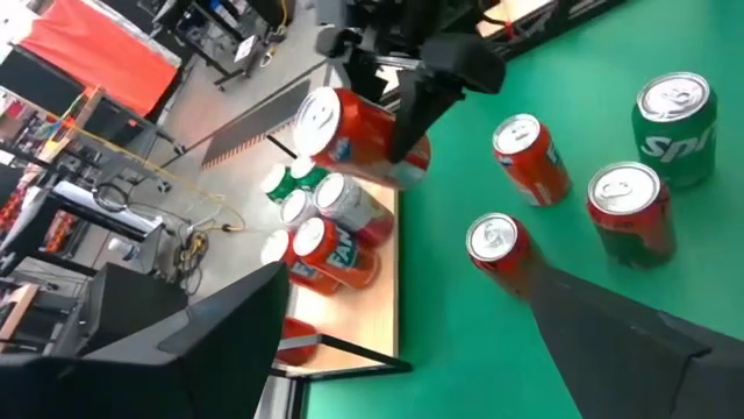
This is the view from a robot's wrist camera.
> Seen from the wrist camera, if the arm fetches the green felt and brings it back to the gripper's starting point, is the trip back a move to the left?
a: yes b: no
a
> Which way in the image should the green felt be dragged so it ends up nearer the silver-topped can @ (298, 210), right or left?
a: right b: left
b
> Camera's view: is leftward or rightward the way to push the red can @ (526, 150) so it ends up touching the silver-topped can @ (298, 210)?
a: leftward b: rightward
a
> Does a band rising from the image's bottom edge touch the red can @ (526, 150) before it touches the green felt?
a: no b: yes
a
